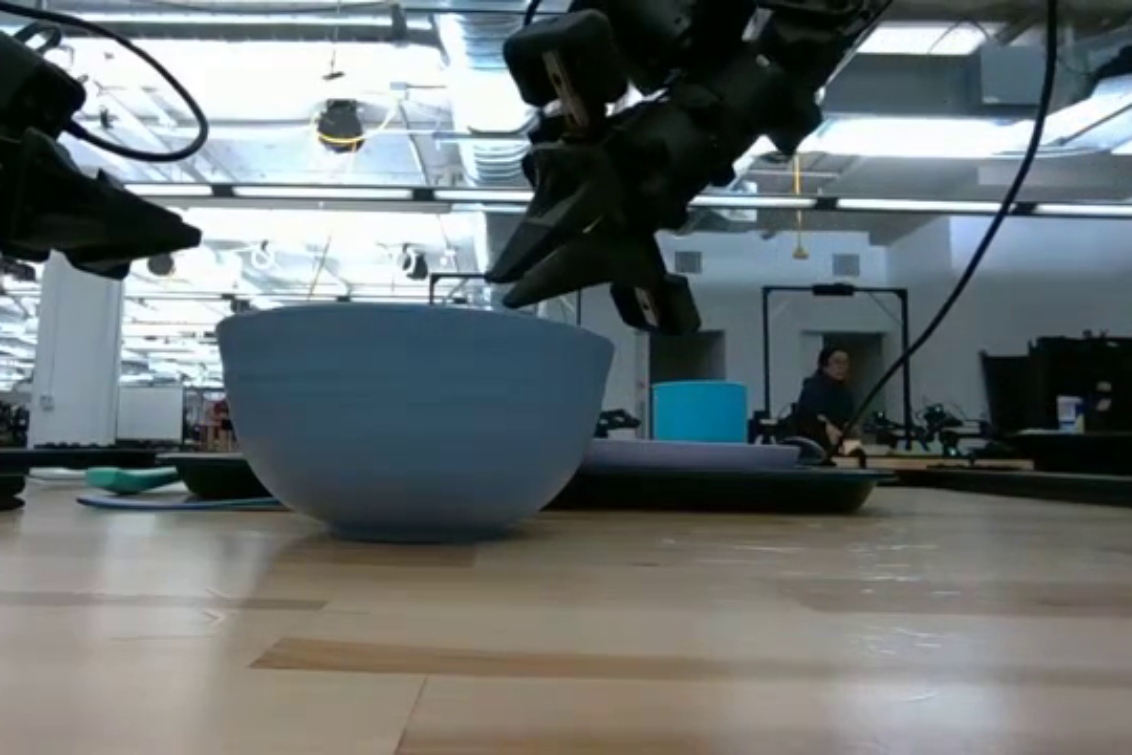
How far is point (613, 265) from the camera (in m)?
0.355
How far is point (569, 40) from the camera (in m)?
0.301
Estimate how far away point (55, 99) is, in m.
0.396
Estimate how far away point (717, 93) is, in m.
0.368
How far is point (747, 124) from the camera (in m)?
0.376
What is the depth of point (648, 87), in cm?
42.4
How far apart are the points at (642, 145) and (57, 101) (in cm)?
33.8
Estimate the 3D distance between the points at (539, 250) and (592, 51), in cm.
9.1
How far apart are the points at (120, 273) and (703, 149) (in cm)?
39.1
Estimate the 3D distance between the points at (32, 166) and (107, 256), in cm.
6.9
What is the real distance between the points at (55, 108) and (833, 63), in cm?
45.5
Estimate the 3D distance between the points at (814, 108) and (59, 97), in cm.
43.5
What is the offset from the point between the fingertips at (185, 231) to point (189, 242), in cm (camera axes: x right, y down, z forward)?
-0.3, 0.4, 1.2
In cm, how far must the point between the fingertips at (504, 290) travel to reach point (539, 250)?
2.8
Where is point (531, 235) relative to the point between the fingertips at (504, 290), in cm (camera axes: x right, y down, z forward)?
1.4, -2.6, -0.7
